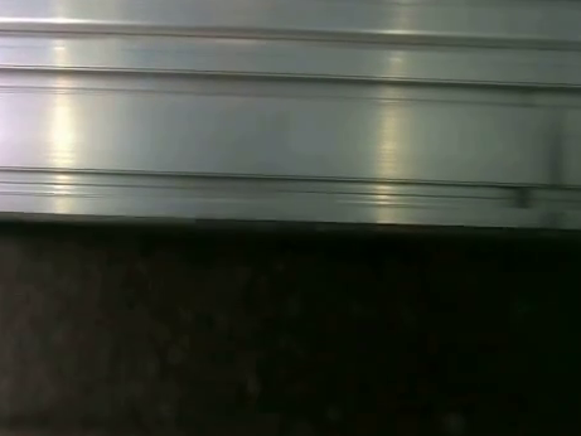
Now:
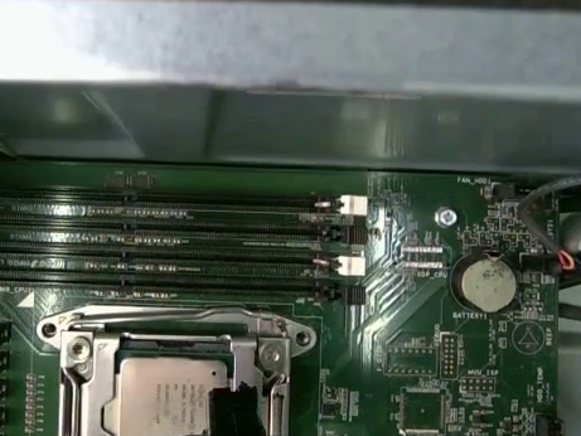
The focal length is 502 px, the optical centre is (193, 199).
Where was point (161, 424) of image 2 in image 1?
out of view
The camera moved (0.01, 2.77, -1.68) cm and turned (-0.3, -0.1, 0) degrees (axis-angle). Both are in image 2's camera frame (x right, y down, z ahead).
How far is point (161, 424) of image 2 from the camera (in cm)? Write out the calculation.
Match in image 1: out of view, so can't triangulate
Estimated depth ≈ 17.7 cm
